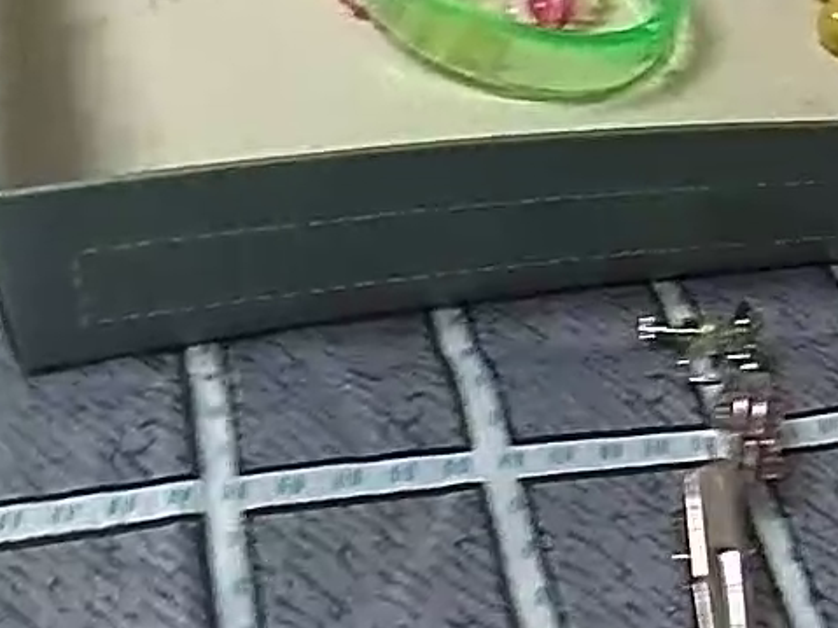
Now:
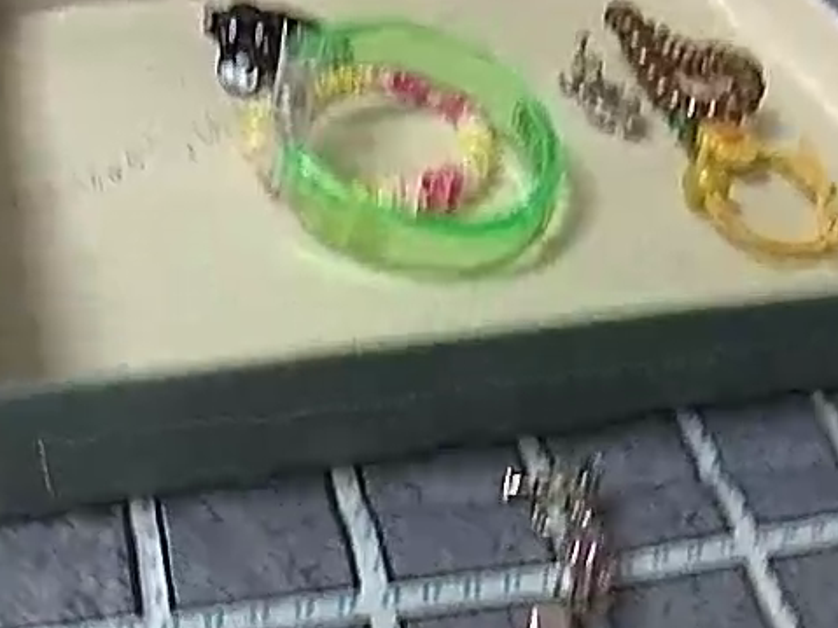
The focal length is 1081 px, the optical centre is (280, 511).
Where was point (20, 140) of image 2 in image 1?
out of view
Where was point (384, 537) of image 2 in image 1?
[500, 385]
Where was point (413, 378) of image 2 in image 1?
[537, 188]
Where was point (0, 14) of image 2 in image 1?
out of view
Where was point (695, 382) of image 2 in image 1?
out of view
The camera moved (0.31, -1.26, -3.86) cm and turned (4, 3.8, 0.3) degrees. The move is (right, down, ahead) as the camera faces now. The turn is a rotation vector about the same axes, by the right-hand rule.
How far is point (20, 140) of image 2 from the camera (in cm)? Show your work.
Match in image 1: out of view, so can't triangulate
Depth ≈ 27.0 cm
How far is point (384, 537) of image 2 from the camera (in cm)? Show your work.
Match in image 1: (500, 385)
Lens distortion: small
Without the rotation = (500, 385) rotated by (-4, -3.8, -0.3) degrees = (425, 461)
Disparity in y = 461 - 537 = -76 px
Pixels from centre = 461 - 511 = -50 px
Depth = (focal length × move down - pixels from centre × move ahead) / disparity = (1081 × (-1.26) - (-50) × (-3.86)) / (-76) = (-1362.06 - 193) / (-76) = -1555.06 / (-76) = 20.5 cm
